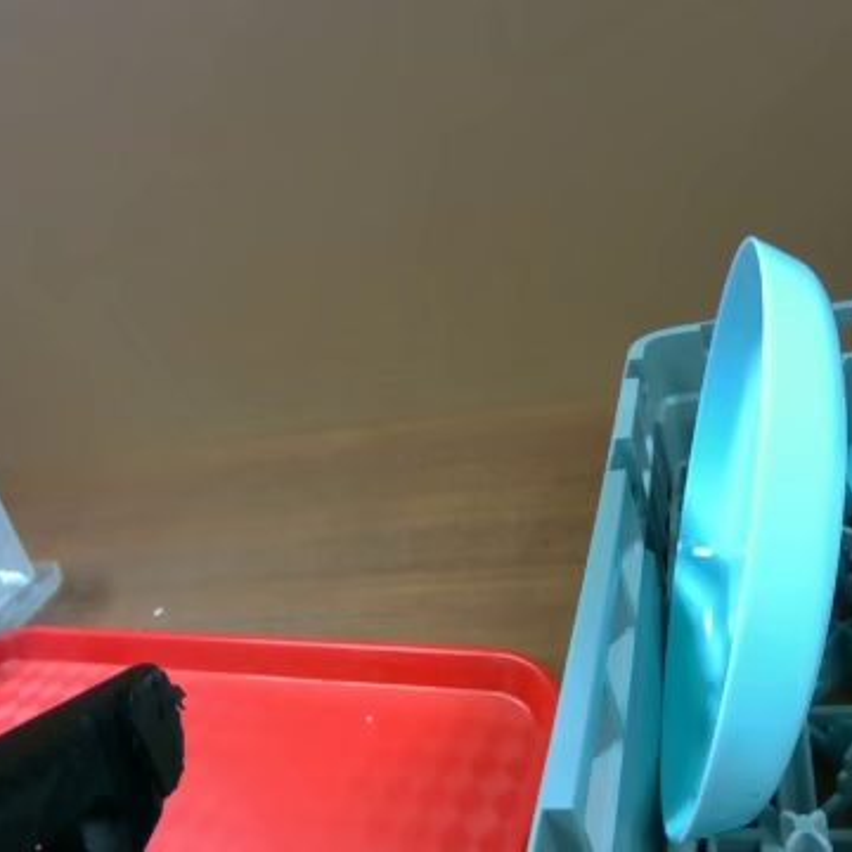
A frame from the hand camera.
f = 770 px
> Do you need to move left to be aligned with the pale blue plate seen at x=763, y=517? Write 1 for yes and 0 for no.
0
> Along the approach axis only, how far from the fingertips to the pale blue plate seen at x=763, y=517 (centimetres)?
~6.8 centimetres
